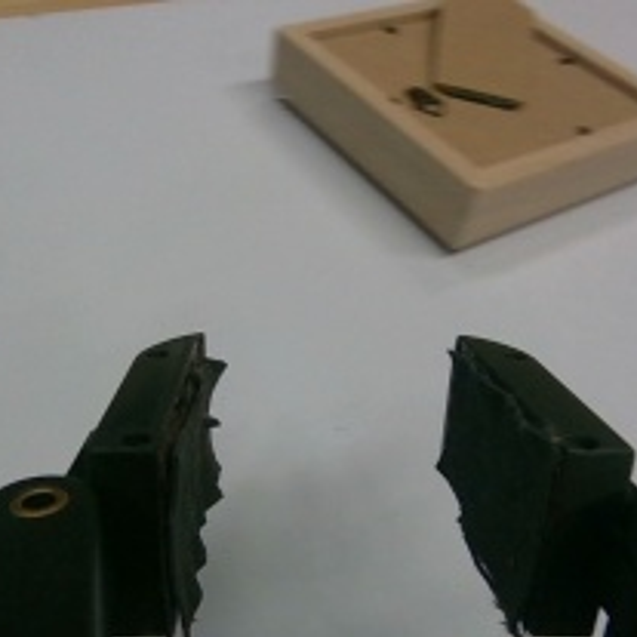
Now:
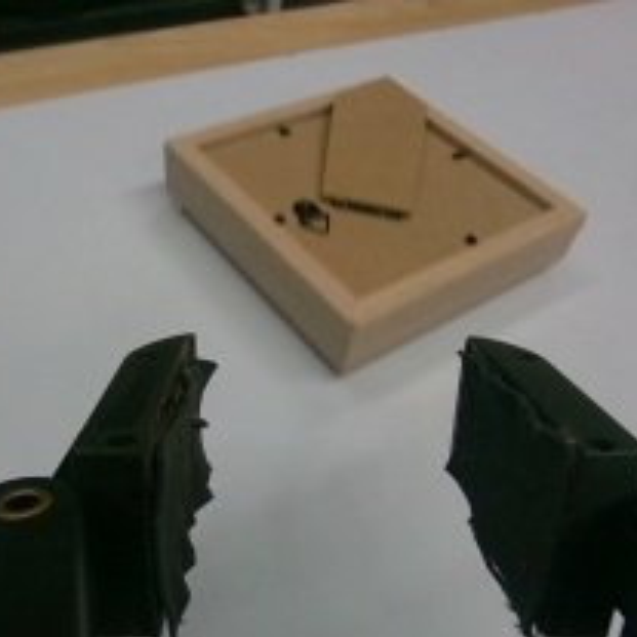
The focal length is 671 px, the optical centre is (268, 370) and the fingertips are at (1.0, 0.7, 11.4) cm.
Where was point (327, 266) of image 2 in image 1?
[446, 141]
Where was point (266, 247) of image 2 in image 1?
[383, 123]
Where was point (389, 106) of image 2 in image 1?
[496, 11]
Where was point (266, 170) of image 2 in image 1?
[377, 60]
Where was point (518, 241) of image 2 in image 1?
[631, 134]
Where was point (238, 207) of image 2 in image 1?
[354, 86]
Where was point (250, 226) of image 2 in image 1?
[367, 103]
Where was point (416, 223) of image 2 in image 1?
[529, 114]
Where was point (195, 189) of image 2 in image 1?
[305, 75]
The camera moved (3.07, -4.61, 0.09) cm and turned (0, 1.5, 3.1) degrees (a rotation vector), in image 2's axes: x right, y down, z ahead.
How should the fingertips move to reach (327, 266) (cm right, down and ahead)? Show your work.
In image 1: (446, 141)
Lens distortion: small
Without the rotation = (446, 141) rotated by (0, -1.5, -3.1) degrees = (415, 134)
Shift in y = 134 − 266 = -132 px
Pixels from centre = 134 − 370 = -236 px
Depth = (focal length × move down − pixels from centre × move ahead) ÷ shift = (671 × (-4.61) − (-236) × 0.09) ÷ (-132) = (-3093.31 − (-21.24)) ÷ (-132) = -3072.07 ÷ (-132) = 23.3 cm
Right of the camera = (x − centre x) × depth ÷ focal length = (327 − 268) × 23.3 ÷ 671 = 2.0 cm
Down from the camera = (y − centre y) × depth ÷ focal length = (266 − 370) × 23.3 ÷ 671 = -3.6 cm
Offset = (right, down, depth) − fingertips = (2.0, -3.6, 23.3) − (1.0, 0.7, 11.4) = (1.0, -4.3, 11.9) cm
Would the fingertips close on that exact spot? no
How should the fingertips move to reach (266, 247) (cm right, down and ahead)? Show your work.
In image 1: (383, 123)
Lens distortion: small
Without the rotation = (383, 123) rotated by (0, -1.5, -3.1) degrees = (352, 119)
Shift in y = 119 − 247 = -128 px
Pixels from centre = 119 − 370 = -251 px
Depth = (focal length × move down − pixels from centre × move ahead) ÷ shift = (671 × (-4.61) − (-251) × 0.09) ÷ (-128) = (-3093.31 − (-22.59)) ÷ (-128) = -3070.72 ÷ (-128) = 24.0 cm
Right of the camera = (x − centre x) × depth ÷ focal length = (266 − 268) × 24.0 ÷ 671 = -0.1 cm
Down from the camera = (y − centre y) × depth ÷ focal length = (247 − 370) × 24.0 ÷ 671 = -4.4 cm
Offset = (right, down, depth) − fingertips = (-0.1, -4.4, 24.0) − (1.0, 0.7, 11.4) = (-1.1, -5.1, 12.6) cm
Would the fingertips close on that exact spot? no
